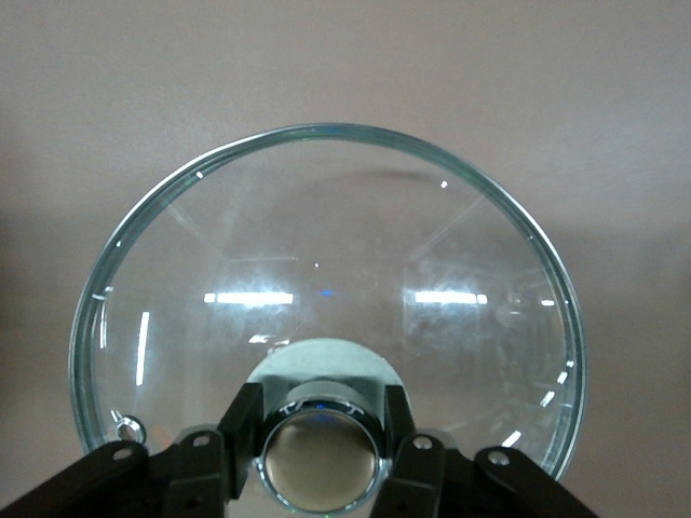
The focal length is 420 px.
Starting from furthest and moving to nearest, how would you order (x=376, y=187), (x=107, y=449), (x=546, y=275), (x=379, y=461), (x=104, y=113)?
(x=104, y=113)
(x=376, y=187)
(x=546, y=275)
(x=379, y=461)
(x=107, y=449)

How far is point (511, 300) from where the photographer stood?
0.913 ft

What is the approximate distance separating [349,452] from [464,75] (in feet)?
0.860

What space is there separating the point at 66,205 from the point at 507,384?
1.124ft

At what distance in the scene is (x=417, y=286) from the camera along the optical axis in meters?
0.286

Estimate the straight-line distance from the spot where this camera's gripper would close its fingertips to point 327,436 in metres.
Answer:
0.029

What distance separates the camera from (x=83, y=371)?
19.1 centimetres

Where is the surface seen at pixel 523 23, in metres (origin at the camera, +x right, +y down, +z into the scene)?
(0.120, -0.166, 0.286)

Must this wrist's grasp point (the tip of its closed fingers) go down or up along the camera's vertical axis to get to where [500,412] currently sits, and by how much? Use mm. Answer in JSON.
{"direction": "down", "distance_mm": 37}

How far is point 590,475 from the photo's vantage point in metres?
0.335

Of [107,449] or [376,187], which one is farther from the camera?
[376,187]

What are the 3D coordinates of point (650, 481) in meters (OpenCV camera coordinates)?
(0.242, 0.176, 0.334)

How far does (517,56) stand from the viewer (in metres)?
0.290

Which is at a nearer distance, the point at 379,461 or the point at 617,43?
the point at 379,461

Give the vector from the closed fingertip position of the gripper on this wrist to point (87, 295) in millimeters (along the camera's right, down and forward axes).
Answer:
(-107, -48, 22)

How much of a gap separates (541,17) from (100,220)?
1.145 feet

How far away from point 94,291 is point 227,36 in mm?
204

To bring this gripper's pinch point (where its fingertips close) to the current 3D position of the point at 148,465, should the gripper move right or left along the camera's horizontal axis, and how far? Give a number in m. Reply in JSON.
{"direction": "left", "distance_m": 0.043}

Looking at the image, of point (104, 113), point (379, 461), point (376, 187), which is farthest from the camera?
point (104, 113)

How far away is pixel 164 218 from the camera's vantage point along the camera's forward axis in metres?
0.270

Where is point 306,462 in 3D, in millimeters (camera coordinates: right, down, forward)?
(-14, 65, 136)

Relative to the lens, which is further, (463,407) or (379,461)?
(463,407)

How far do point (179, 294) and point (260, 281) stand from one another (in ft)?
0.170

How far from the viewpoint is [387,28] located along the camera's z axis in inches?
11.37

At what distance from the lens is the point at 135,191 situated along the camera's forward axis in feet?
1.015

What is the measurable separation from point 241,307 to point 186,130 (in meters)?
0.137

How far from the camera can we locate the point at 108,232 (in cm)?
31.5
